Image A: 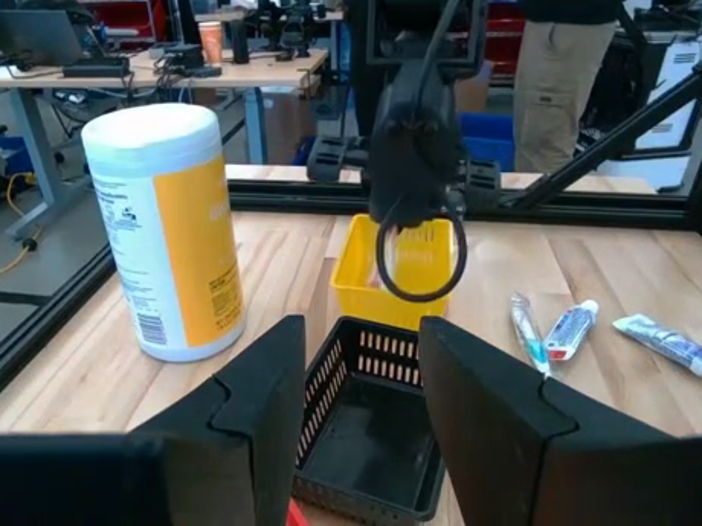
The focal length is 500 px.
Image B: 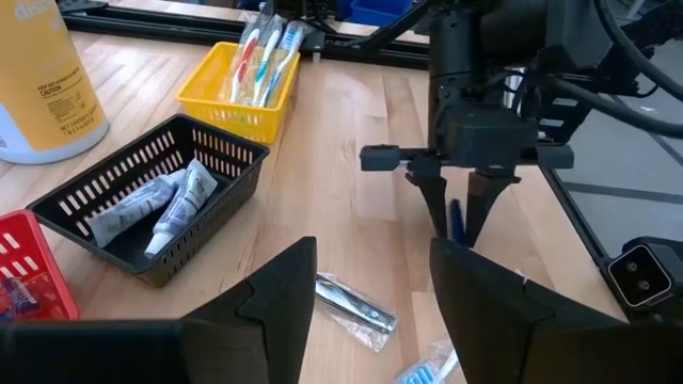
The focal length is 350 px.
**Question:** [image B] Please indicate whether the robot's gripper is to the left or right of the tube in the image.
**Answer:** Right.

